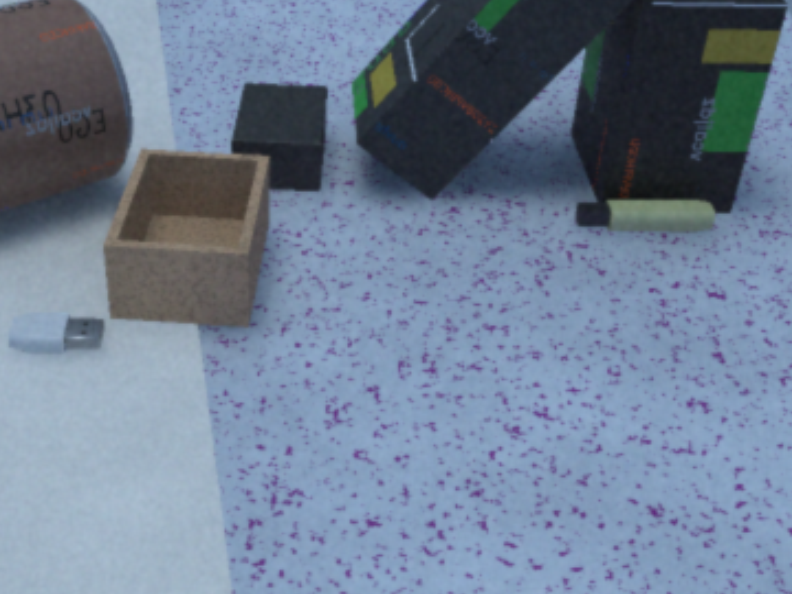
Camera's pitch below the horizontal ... 34 degrees
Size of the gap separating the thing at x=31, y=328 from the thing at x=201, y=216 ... 0.008 m
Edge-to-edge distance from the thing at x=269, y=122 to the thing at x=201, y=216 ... 0.031 m
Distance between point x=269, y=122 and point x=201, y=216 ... 0.058 m
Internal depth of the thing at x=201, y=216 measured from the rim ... 0.026 m
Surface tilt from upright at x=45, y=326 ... 88 degrees
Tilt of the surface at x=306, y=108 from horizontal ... 0 degrees
